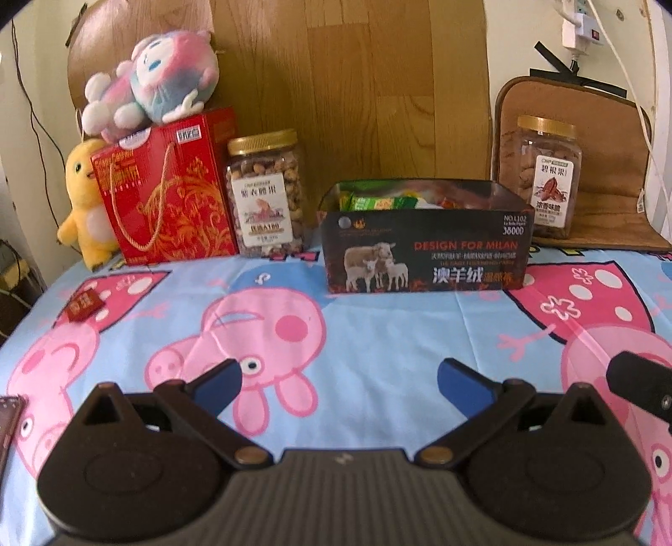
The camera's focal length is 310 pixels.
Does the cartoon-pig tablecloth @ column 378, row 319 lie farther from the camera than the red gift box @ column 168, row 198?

no

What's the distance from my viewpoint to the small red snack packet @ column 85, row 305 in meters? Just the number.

0.302

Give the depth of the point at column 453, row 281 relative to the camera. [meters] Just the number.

0.270

